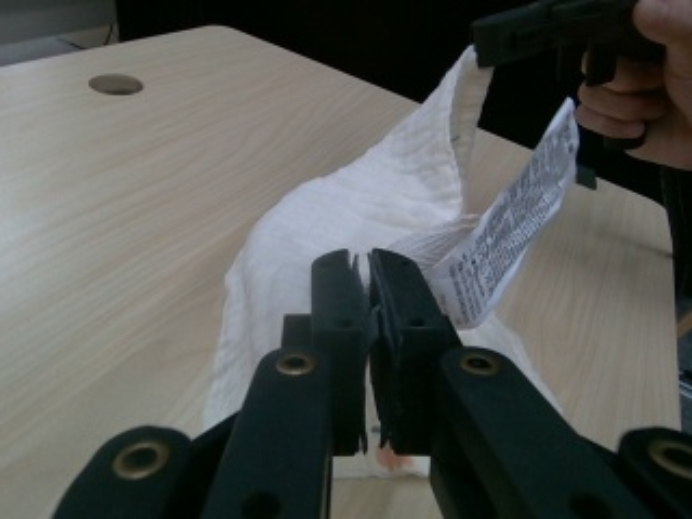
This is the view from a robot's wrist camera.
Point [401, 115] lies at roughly 54 cm from the camera.
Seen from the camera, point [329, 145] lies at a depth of 45 cm.
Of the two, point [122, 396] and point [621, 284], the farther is point [621, 284].
